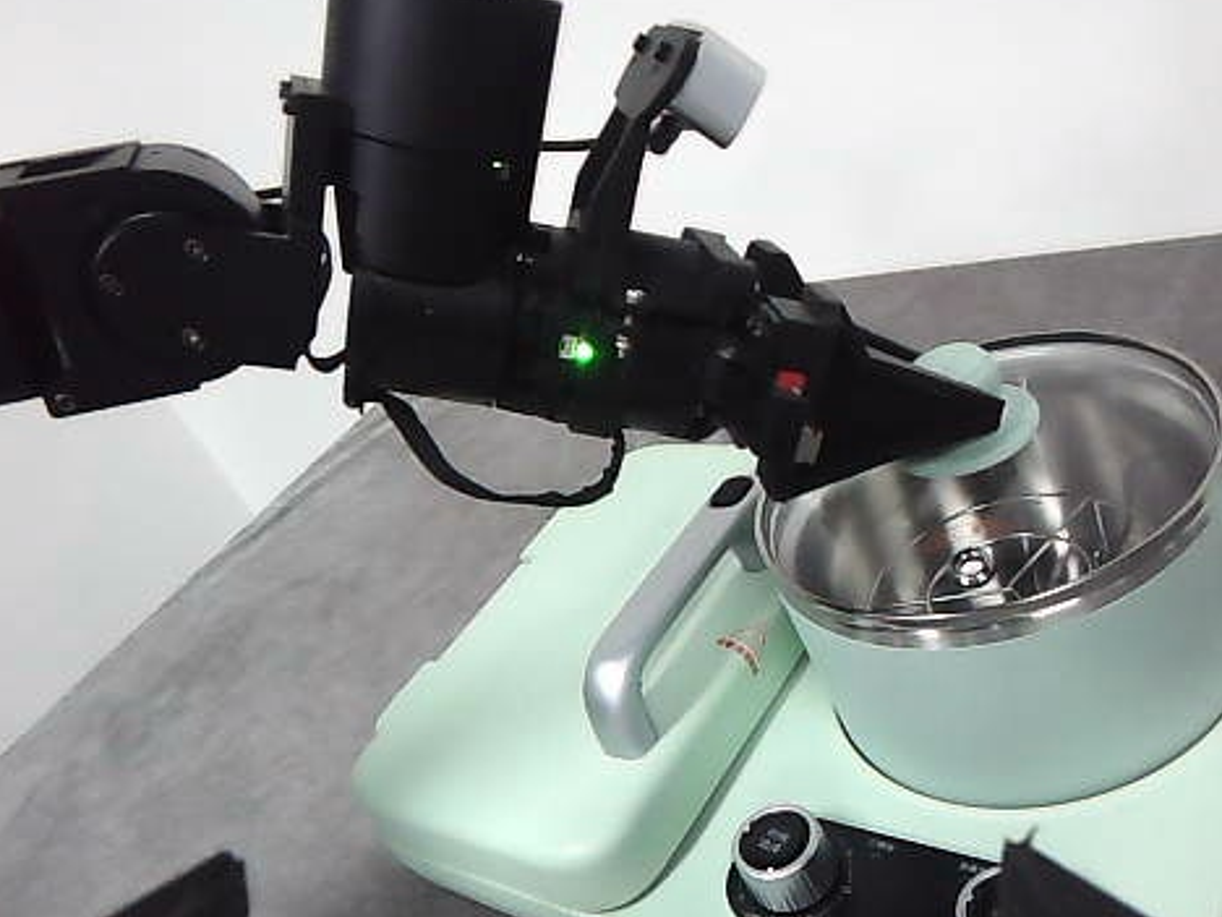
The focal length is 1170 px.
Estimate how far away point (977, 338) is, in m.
0.748
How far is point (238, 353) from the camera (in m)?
0.329
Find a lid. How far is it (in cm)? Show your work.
Location: (951, 549)
Opposite edges: (832, 628), (1197, 370)
Span in the image = √((1197 − 832)² + (628 − 370)²) = 447 px
Actual span ≈ 14.7 cm
Depth = focal length × actual span ÷ span in the image = 1170 × 14.7 ÷ 447 = 38.5 cm
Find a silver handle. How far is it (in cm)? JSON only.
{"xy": [614, 698], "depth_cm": 44.7}
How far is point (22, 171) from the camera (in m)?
0.302
